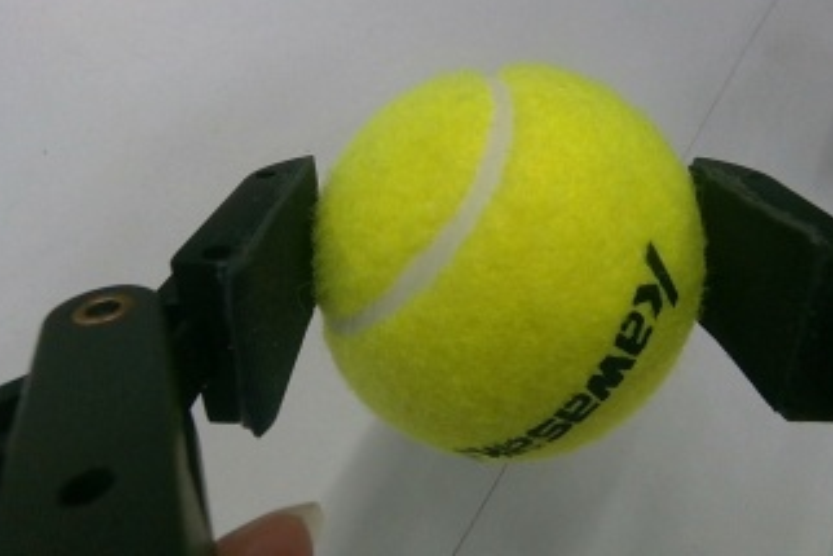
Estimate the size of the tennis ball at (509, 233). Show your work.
True size ≈ 6.3 cm
Edge pixels: (509, 68), (509, 459)
Size in pixels = 459 - 68 = 391 px
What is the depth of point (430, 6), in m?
0.251
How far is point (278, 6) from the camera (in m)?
0.240
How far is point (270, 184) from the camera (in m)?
0.096
